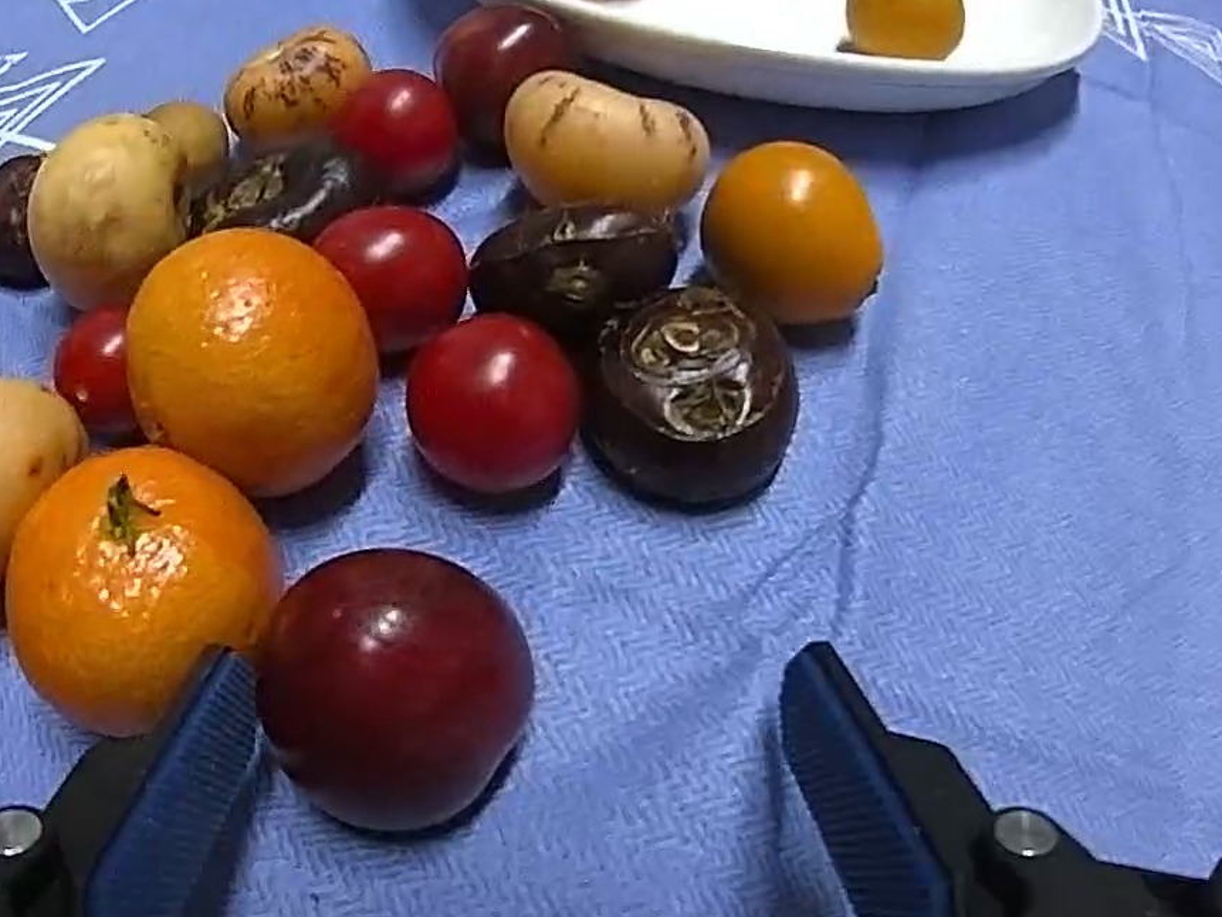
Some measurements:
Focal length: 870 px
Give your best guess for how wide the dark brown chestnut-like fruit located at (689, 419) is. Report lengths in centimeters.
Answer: 3.6
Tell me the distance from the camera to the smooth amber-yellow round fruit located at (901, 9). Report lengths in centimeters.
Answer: 21.4
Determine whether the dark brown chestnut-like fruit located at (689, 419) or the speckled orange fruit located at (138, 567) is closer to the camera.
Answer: speckled orange fruit
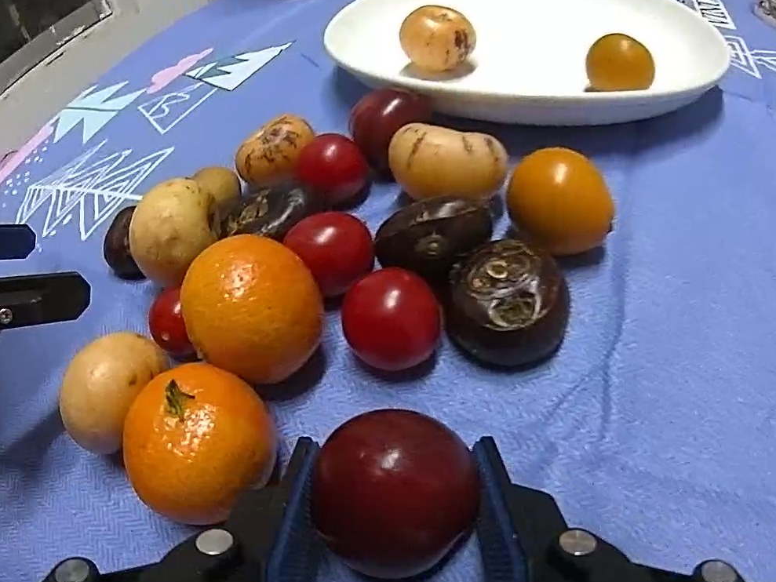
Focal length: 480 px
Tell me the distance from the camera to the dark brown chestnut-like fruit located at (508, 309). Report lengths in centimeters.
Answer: 13.6
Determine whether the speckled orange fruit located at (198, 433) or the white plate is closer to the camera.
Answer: speckled orange fruit
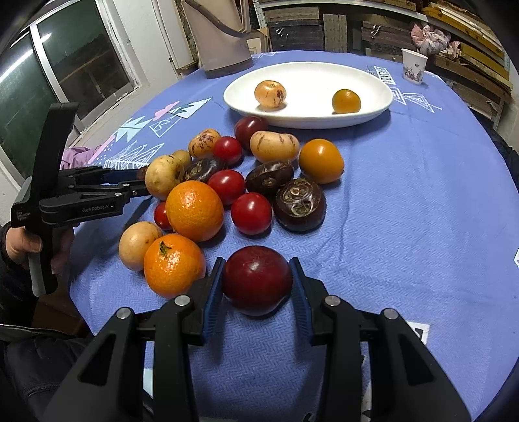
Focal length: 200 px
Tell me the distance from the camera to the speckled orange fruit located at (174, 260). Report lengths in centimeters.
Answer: 11.4
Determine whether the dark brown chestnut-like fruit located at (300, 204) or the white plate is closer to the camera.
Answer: dark brown chestnut-like fruit
